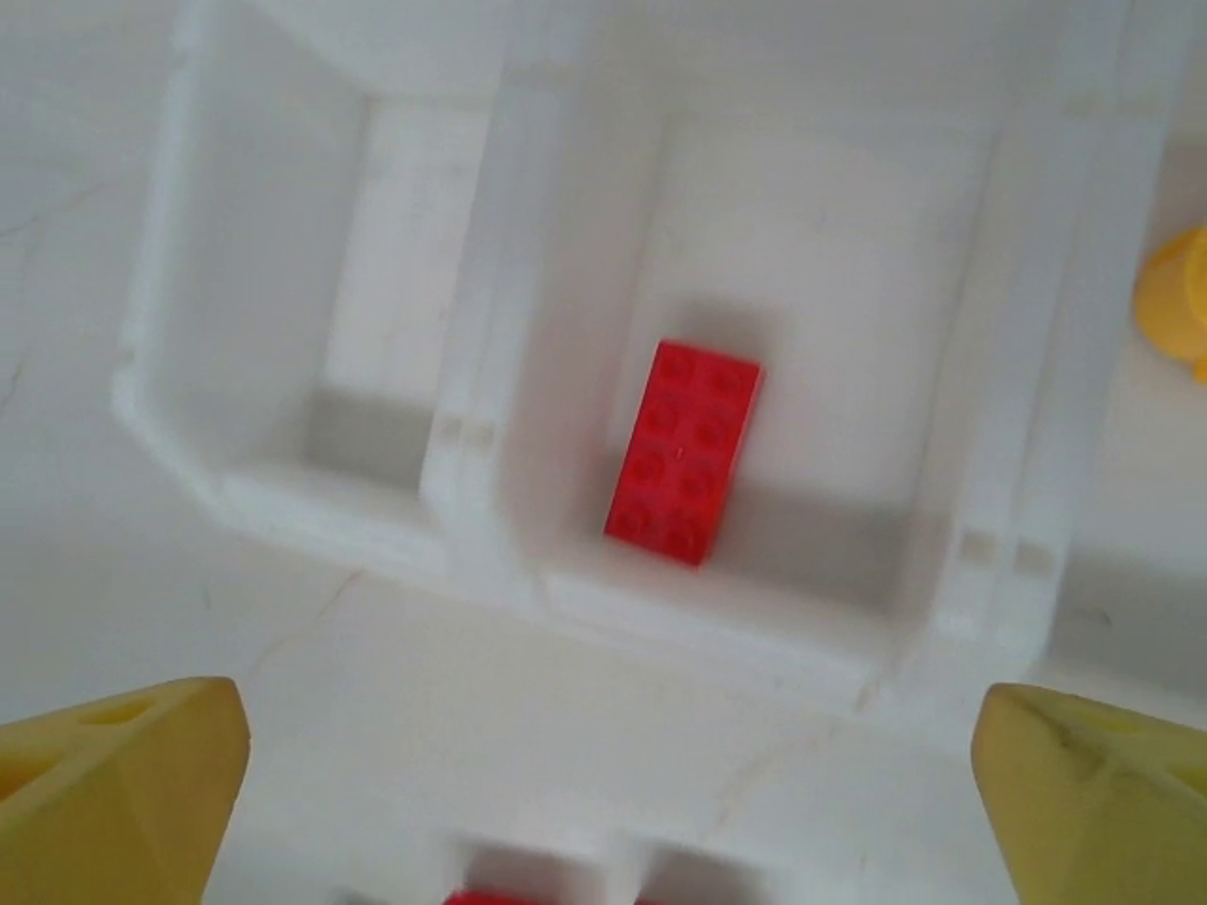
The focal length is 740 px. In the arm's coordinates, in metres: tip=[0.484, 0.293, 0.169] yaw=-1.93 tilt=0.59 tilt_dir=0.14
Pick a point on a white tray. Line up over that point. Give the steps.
White tray: at (481, 434)
Going straight down, the gripper lands at: (741, 589)
Error right in the image ≈ -0.057 m
Error up in the image ≈ 0.042 m
Image right, in the arm's axes = (cos(yaw), sin(yaw)) = (cos(-1.93), sin(-1.93)) = (-0.352, -0.936)
Image up, in the arm's axes = (-sin(yaw), cos(yaw)) = (0.936, -0.352)
Move = error right × image right + error up × image up = -0.057 × (-0.352, -0.936) + 0.042 × (0.936, -0.352) = (0.059, 0.039) m
Target = tip + move = (0.484, 0.293) + (0.059, 0.039) = (0.543, 0.332) m
Distance to move = √(0.059² + 0.039²) = 0.071 m
Lined up before the move (within 0.02 m)? 0.071 ≥ 0.02, so no
